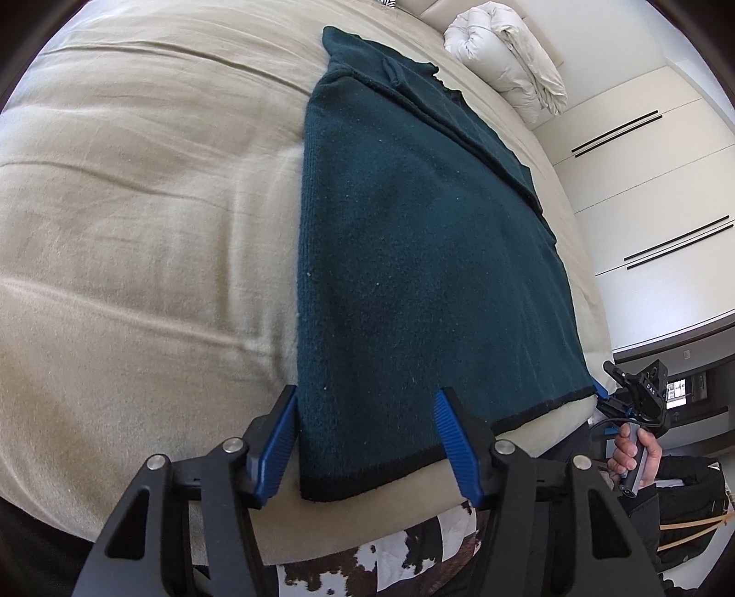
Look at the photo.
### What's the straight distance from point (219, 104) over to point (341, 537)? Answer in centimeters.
24.9 cm.

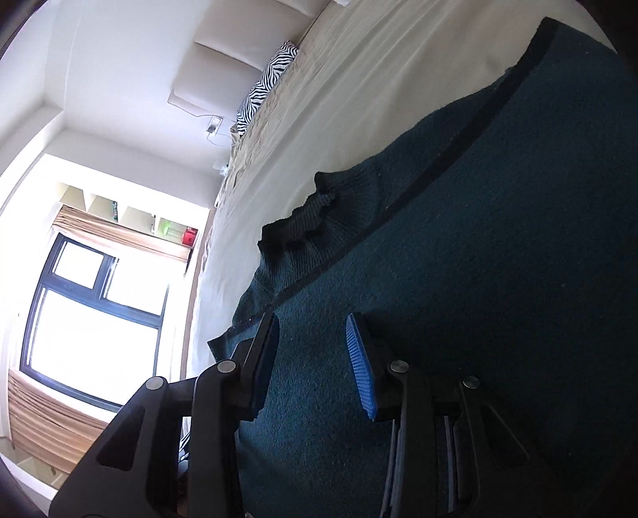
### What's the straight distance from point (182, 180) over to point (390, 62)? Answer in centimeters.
215.8 cm.

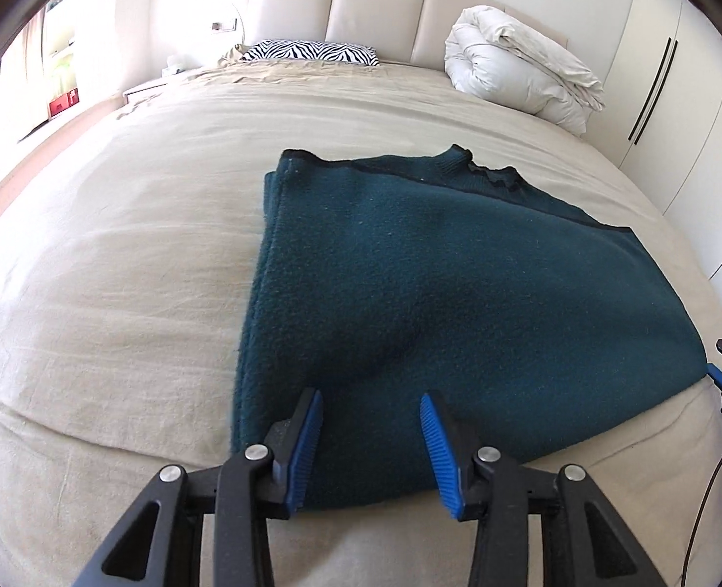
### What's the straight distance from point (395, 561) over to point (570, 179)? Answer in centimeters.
62.3 cm.

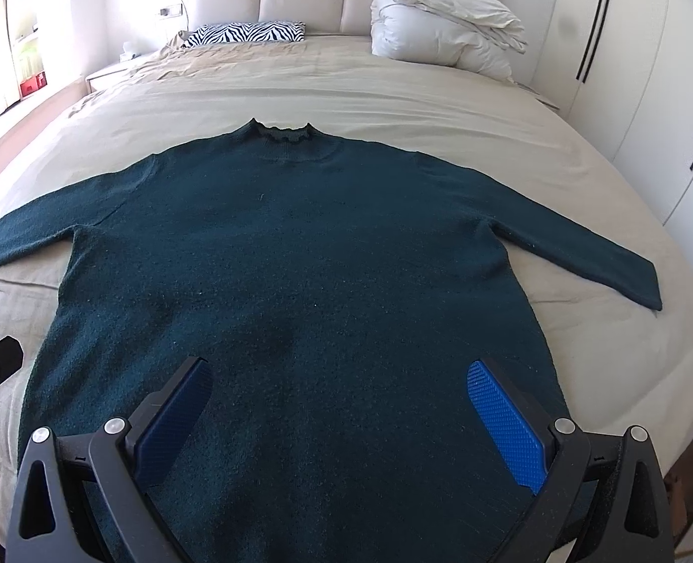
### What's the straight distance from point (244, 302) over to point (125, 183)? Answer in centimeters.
24.0 cm.

